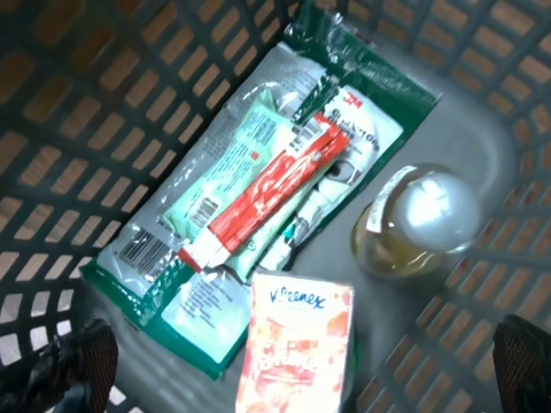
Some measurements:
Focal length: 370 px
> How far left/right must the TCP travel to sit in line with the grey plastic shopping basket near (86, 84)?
left by 121 mm
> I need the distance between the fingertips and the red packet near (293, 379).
91 mm
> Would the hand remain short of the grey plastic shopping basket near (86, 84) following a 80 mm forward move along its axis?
yes
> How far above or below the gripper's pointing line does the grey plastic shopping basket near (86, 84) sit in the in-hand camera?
up by 43 mm
